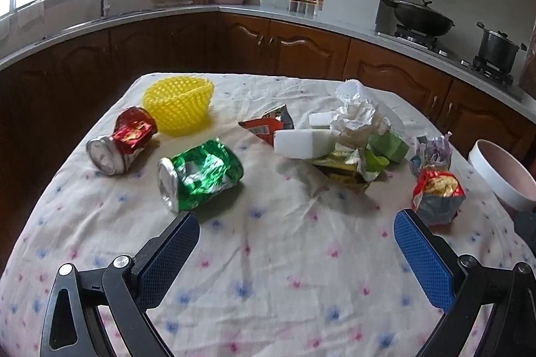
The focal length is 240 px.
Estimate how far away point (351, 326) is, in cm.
14.3
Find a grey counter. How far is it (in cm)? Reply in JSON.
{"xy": [307, 21], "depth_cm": 101.2}
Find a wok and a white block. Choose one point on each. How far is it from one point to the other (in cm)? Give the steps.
Wok: at (420, 17), depth: about 87.9 cm
White block: at (303, 143), depth: about 25.3 cm
Difference in the image plane: about 82.8 cm
Depth difference = 87.9 - 25.3 = 62.6 cm
Straight-line distance = sqrt(difference in the image plane^2 + depth difference^2) = sqrt(82.8^2 + 62.6^2) = 103.8 cm
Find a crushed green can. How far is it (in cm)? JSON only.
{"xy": [199, 174], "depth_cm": 22.2}
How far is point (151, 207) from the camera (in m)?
0.21
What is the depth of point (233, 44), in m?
1.33
